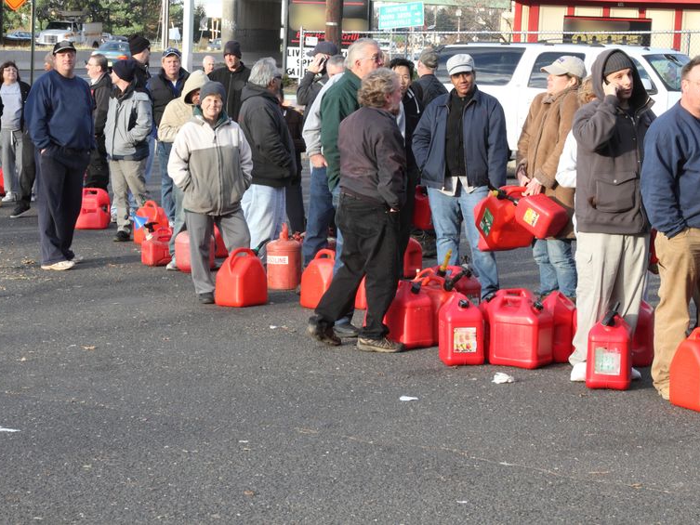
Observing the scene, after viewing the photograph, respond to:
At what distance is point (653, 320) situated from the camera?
25.9 feet

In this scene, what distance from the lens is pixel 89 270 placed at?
11.4m

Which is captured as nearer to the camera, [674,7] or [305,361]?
[305,361]

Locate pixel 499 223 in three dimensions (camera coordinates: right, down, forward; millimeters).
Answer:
(1119, -292, 8870)

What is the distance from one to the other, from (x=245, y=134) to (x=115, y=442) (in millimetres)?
4892

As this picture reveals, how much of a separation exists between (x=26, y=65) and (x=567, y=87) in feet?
141

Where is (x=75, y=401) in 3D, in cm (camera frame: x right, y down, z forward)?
(-160, 81, 694)

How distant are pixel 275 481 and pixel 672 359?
2.66 metres

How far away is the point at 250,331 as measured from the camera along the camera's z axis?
8941 mm

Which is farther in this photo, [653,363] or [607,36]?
[607,36]

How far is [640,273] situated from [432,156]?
2569 millimetres

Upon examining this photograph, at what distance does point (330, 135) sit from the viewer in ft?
29.3

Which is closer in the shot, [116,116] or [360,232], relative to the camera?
[360,232]

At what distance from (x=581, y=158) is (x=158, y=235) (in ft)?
18.4

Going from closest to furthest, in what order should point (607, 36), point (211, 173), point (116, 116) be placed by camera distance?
point (211, 173) < point (116, 116) < point (607, 36)

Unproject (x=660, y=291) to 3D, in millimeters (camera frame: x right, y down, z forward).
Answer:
(1857, 172, 7094)

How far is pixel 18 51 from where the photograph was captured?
58.5m

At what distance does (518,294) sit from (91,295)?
3.99m

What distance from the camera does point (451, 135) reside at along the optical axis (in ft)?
30.7

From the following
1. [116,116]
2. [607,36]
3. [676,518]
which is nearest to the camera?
[676,518]

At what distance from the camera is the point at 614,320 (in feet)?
23.6

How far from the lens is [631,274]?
7.32m

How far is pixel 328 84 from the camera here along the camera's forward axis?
9977 millimetres
